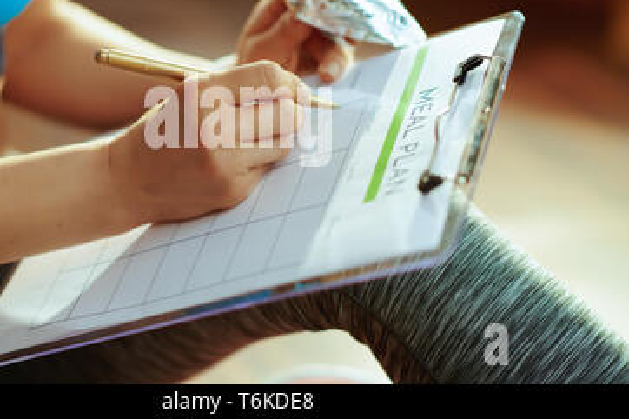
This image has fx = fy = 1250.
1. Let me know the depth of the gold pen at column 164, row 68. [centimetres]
71 centimetres
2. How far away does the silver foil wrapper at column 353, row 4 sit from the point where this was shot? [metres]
0.77 metres
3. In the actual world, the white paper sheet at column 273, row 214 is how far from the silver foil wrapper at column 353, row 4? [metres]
0.18 metres
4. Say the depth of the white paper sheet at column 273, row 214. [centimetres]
65 centimetres
